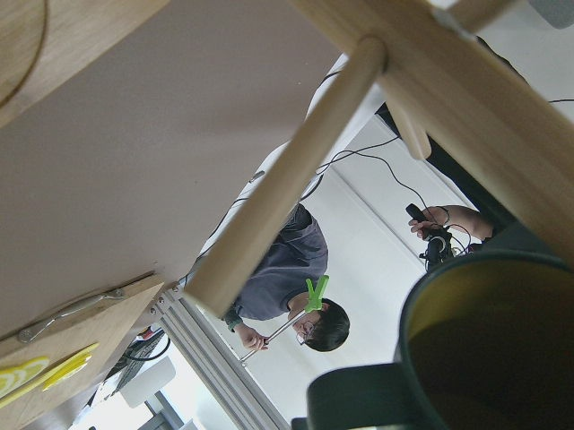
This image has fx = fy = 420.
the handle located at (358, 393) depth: 4.5 in
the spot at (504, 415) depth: 6.3 in
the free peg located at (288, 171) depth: 4.1 in
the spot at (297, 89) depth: 16.0 in
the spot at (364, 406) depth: 4.4 in
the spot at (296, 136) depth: 4.3 in
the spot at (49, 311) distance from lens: 16.2 in
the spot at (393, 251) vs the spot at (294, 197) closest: The spot at (294, 197)
